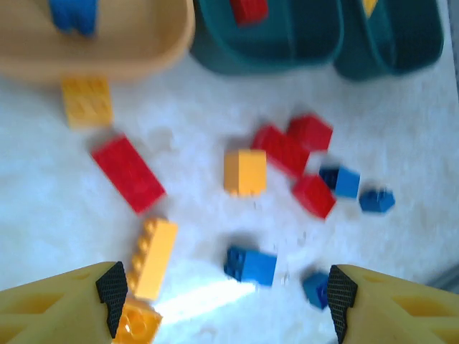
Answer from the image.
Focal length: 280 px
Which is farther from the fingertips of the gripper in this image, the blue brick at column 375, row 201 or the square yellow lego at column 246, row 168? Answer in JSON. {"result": "blue brick"}
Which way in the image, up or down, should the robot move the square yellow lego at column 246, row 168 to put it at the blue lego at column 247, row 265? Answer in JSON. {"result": "down"}
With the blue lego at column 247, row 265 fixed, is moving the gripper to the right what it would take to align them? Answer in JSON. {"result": true}
